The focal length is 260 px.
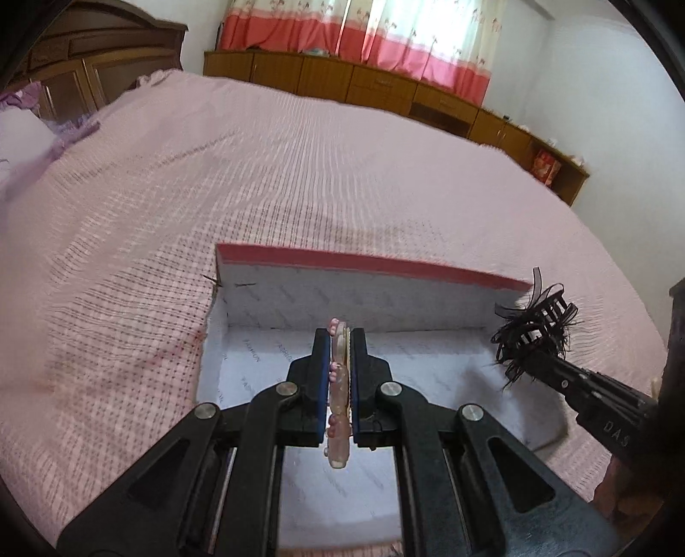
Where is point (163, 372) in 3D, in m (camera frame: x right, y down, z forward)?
(-0.122, 0.068, 0.144)

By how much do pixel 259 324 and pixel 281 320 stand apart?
0.018 m

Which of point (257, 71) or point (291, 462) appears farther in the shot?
point (257, 71)

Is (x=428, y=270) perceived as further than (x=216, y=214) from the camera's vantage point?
No

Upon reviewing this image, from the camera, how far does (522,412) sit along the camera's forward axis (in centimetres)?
18.0

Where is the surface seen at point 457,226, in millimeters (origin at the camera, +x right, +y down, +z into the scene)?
(185, -75, 380)

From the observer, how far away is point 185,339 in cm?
16.6

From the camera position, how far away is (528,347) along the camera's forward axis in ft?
0.490

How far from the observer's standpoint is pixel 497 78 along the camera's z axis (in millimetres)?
1618

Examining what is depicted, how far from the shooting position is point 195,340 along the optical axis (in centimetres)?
16.9

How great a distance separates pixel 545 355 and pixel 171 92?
976 mm

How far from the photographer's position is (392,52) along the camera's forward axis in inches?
61.55

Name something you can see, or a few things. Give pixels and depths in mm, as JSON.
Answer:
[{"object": "red-edged box", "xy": [368, 264], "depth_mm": 170}, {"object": "pale pink beaded hair clip", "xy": [338, 411], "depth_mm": 91}, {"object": "pink checked bedspread", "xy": [299, 163], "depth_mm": 410}]

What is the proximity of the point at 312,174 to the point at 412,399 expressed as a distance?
0.379 metres

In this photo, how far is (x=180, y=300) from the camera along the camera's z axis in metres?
0.184

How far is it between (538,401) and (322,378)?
0.243m

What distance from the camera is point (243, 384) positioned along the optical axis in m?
0.167

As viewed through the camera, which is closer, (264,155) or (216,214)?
(216,214)
